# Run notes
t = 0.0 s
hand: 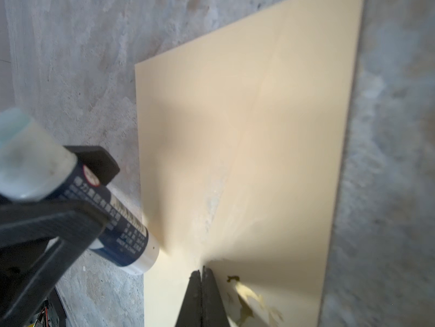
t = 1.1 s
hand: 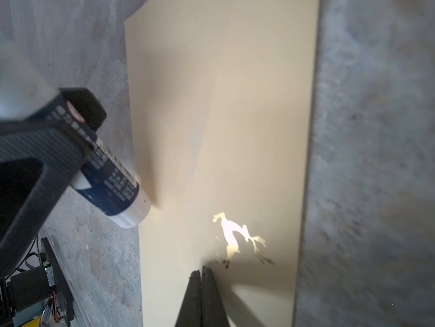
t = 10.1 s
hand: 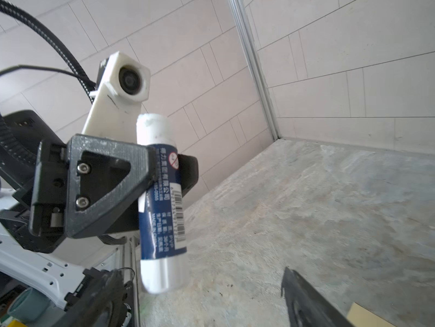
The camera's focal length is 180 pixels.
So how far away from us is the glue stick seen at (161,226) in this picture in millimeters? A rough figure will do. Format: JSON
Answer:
{"value_mm": 91}
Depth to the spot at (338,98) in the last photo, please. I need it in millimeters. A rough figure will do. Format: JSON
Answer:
{"value_mm": 577}
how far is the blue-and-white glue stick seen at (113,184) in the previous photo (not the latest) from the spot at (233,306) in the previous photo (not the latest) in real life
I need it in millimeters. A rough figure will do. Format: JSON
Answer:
{"value_mm": 81}
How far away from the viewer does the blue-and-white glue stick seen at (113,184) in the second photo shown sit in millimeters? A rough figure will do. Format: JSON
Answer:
{"value_mm": 89}
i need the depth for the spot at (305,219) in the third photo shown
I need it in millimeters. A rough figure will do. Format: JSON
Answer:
{"value_mm": 436}
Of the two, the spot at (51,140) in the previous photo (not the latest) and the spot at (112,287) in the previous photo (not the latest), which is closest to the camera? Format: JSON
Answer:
{"value": "spot at (51,140) in the previous photo (not the latest)"}
